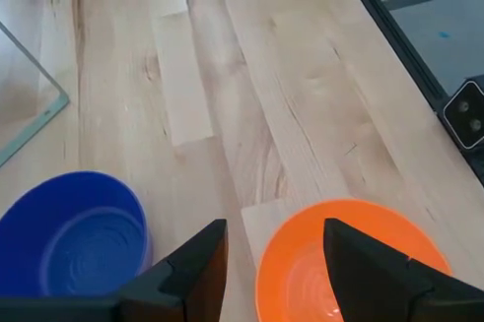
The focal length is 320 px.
Horizontal centring check: should the blue bowl at 70,247 move left or right, with the camera held still? Format: JSON
Answer: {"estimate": "right"}
To decrease the distance from the blue bowl at 70,247, which vertical direction in the image should the gripper take? Format: JSON
Answer: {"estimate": "down"}
